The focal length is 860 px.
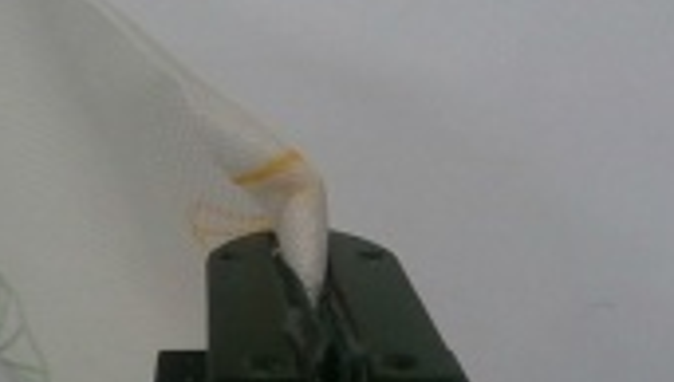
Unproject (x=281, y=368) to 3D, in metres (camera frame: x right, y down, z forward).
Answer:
(-0.005, 0.017, 0.081)

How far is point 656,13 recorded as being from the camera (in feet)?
0.766

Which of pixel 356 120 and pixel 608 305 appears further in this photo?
pixel 356 120

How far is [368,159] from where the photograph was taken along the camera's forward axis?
8.44 inches

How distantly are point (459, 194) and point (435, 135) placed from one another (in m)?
0.019

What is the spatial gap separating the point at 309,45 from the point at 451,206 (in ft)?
0.223

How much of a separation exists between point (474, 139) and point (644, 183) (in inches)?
1.53

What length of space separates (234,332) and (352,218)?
0.389 ft

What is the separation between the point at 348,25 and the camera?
246mm

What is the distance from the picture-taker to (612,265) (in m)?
0.189

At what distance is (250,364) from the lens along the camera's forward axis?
82 millimetres

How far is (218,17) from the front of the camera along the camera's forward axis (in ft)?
0.837

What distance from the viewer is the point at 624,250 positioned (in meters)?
0.191

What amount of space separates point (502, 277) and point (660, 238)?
0.112ft

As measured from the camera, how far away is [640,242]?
0.192 metres

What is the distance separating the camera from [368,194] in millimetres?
208

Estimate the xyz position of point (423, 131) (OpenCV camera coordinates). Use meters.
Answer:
(0.021, -0.014, 0.218)

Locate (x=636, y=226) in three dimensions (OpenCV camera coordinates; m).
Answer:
(0.064, 0.008, 0.194)

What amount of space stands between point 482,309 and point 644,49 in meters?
0.086
